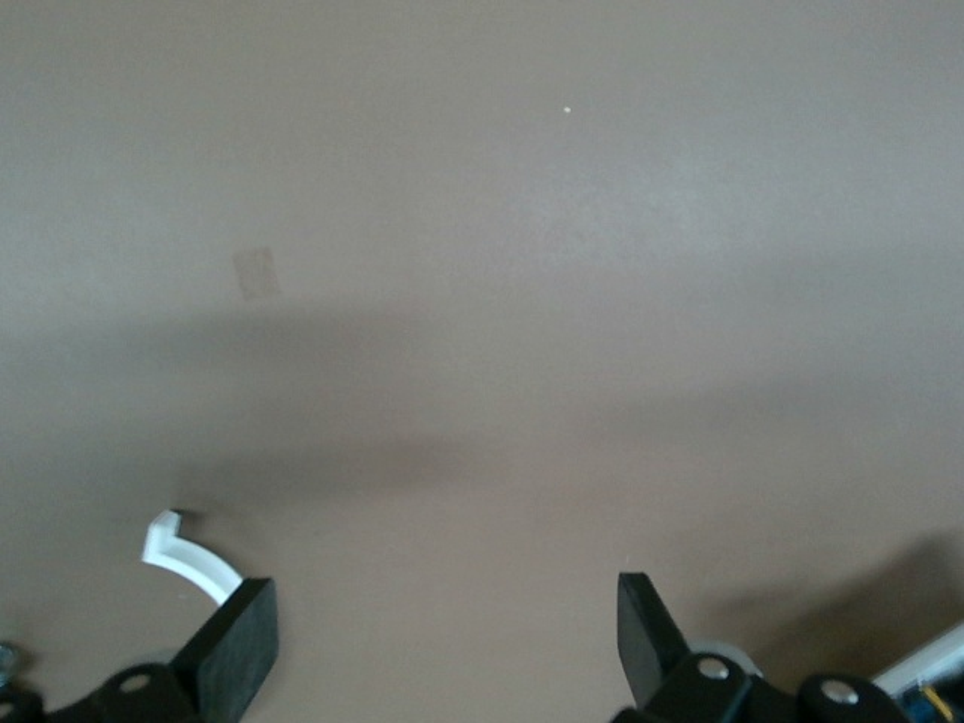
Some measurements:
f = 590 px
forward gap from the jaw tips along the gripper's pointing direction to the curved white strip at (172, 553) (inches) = 7.9
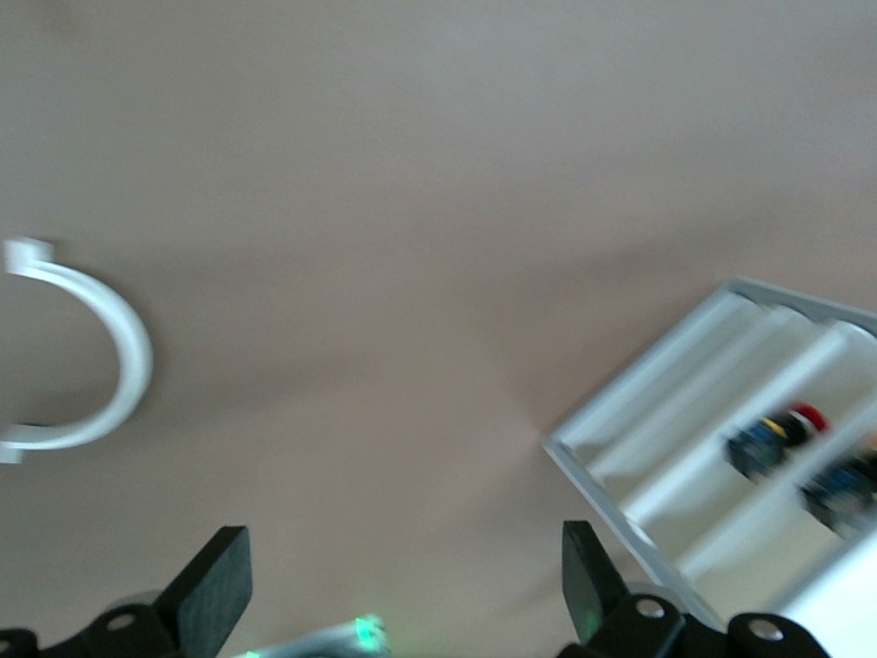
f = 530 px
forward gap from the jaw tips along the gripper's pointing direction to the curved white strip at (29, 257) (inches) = 10.0
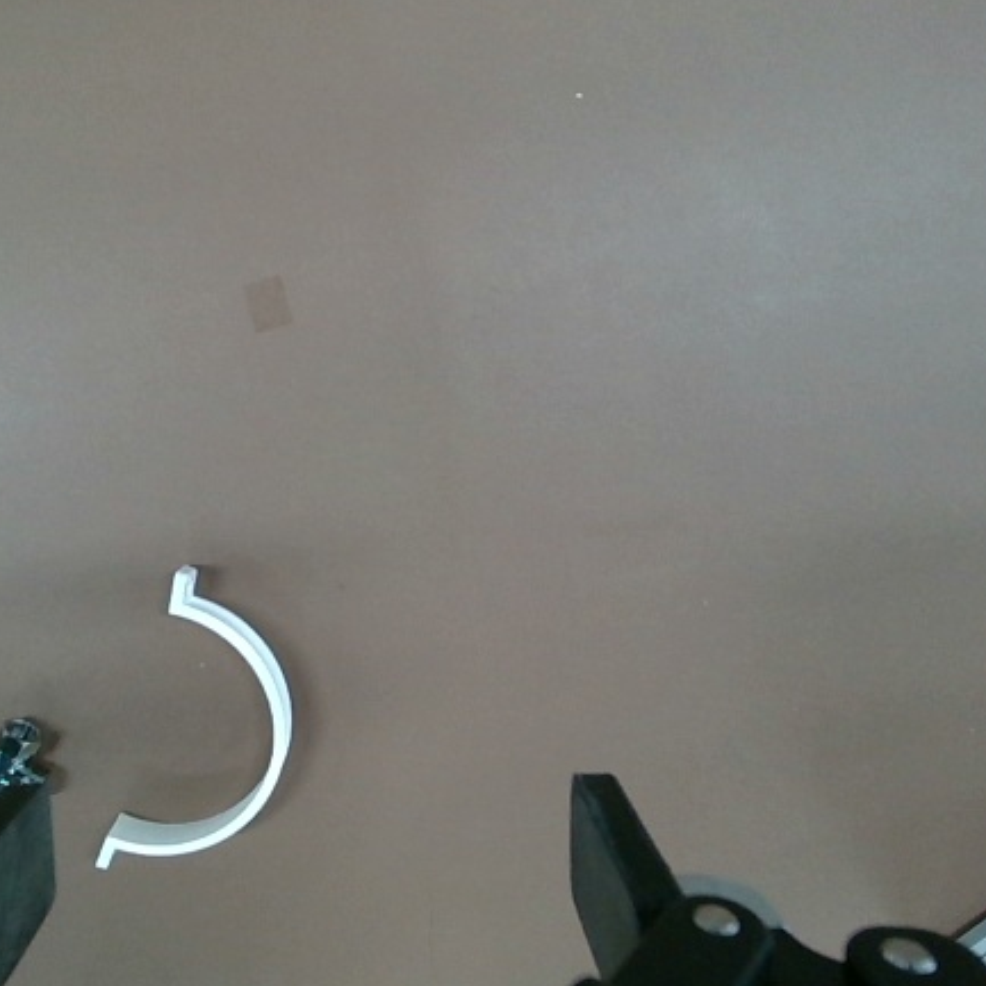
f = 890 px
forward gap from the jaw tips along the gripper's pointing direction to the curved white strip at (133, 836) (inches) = 14.2
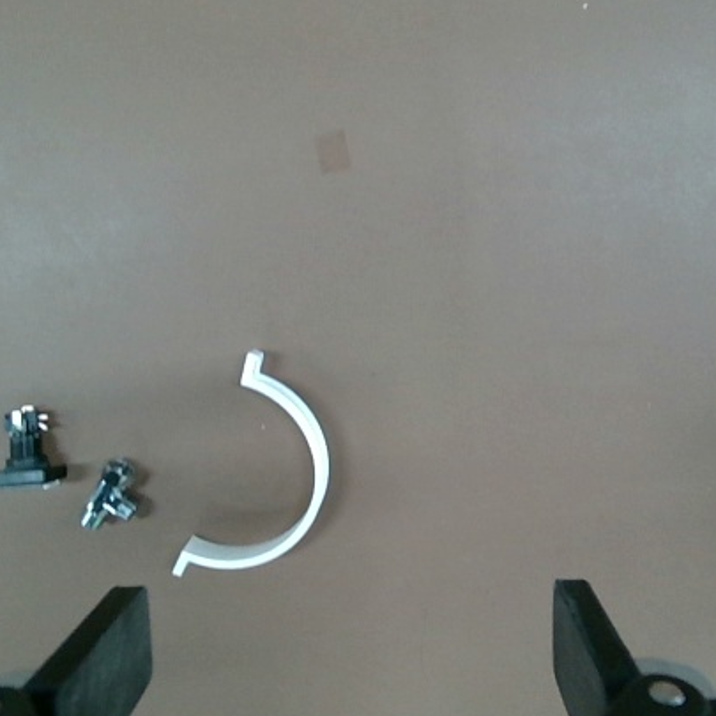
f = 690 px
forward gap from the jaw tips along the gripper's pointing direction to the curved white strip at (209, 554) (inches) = 14.9
